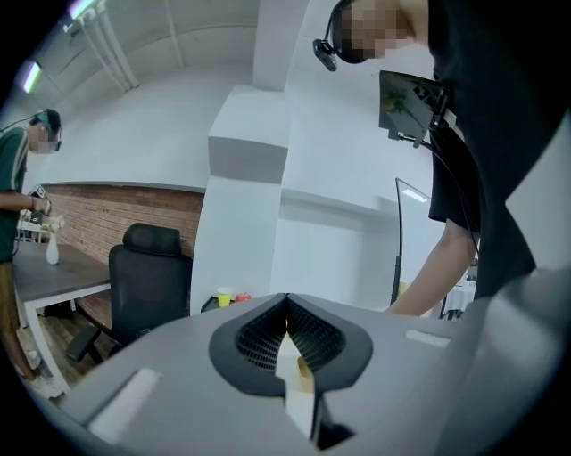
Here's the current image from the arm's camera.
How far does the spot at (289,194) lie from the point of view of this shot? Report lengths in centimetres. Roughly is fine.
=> 84 centimetres from the camera.
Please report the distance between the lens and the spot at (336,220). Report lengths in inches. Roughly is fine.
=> Depth: 38 inches.
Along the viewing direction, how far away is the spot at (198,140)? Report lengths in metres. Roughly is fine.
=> Depth: 0.73 metres.
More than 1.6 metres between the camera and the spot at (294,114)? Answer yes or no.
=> no
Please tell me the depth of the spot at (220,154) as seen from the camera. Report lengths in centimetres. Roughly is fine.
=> That's 60 centimetres.
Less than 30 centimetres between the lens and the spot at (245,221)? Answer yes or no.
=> no
